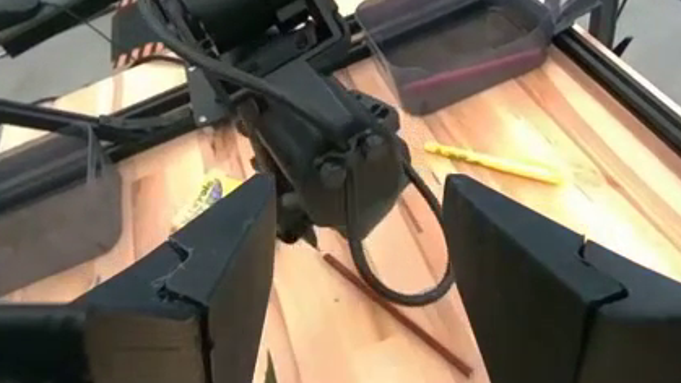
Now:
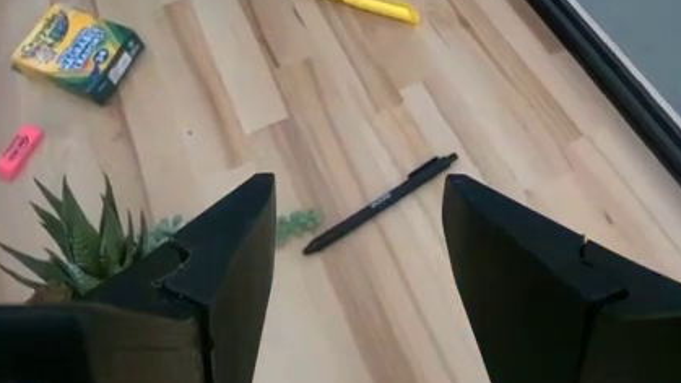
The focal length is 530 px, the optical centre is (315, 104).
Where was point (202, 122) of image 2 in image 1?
[347, 289]
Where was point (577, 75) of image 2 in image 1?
out of view
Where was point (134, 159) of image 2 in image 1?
[282, 327]
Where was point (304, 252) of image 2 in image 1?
out of view
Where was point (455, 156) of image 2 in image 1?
hidden
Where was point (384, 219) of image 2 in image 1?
out of view
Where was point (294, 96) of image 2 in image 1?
[440, 263]
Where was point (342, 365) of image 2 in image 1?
out of view
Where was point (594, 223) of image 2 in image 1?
out of view
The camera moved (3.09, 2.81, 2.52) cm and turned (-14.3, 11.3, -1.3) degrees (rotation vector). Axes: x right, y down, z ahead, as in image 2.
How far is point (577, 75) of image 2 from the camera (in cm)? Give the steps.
In image 1: out of view, so can't triangulate
Depth ≈ 46.0 cm
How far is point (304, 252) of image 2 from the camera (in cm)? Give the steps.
In image 1: out of view, so can't triangulate
Depth ≈ 40.2 cm
